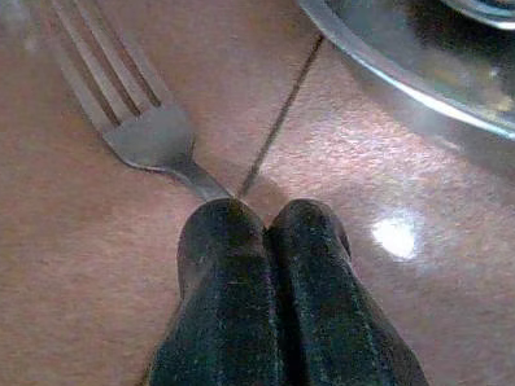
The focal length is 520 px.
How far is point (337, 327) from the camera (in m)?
0.065
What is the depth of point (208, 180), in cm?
12.3
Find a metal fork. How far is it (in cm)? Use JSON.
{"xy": [130, 106], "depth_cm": 14.2}
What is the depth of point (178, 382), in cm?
6.1
